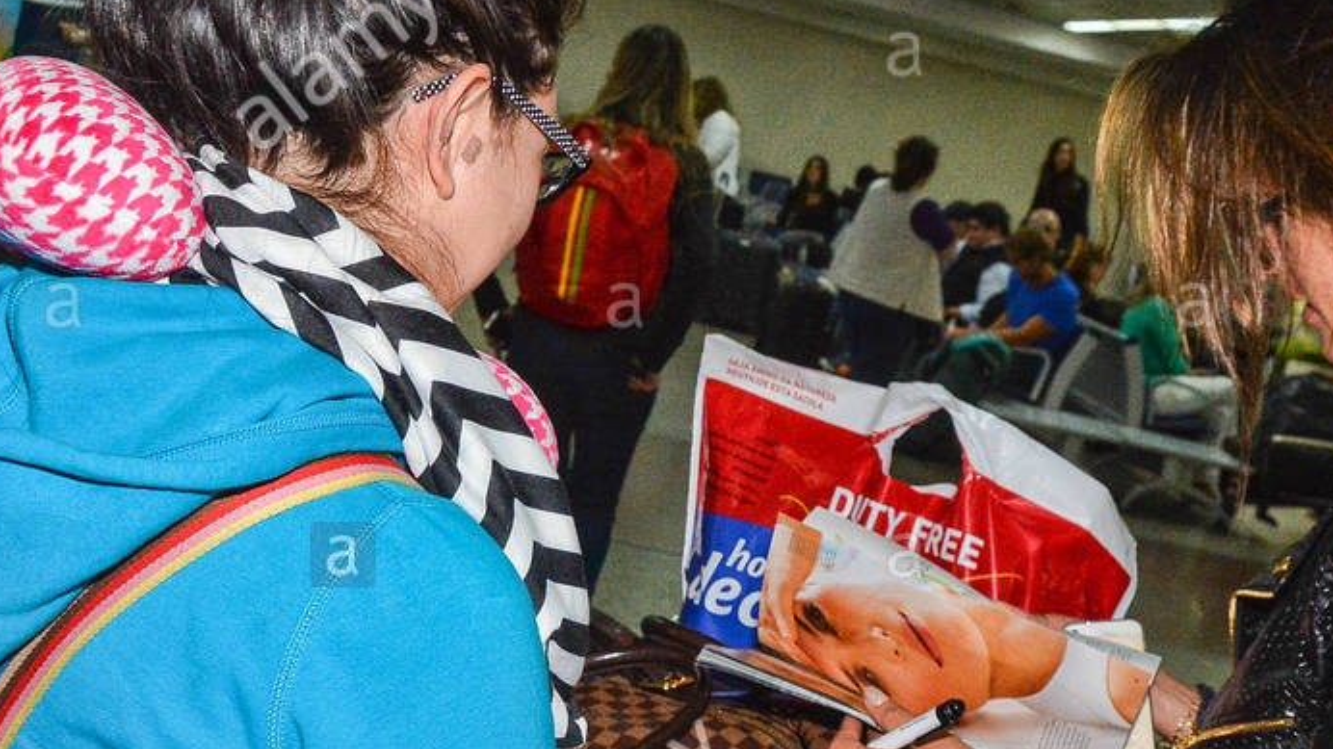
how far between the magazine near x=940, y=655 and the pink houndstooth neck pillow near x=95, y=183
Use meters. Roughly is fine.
They're about 0.7 m apart.
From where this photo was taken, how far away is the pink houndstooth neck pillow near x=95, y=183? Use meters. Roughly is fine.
It's about 1.3 m away.
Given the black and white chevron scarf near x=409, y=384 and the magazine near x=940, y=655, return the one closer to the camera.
The closer one is the black and white chevron scarf.
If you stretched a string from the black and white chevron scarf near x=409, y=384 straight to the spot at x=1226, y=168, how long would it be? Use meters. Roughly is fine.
My estimate is 0.6 m.
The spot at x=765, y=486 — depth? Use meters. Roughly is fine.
It's about 1.9 m away.
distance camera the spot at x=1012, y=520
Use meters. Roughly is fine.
Close to 1.9 m.
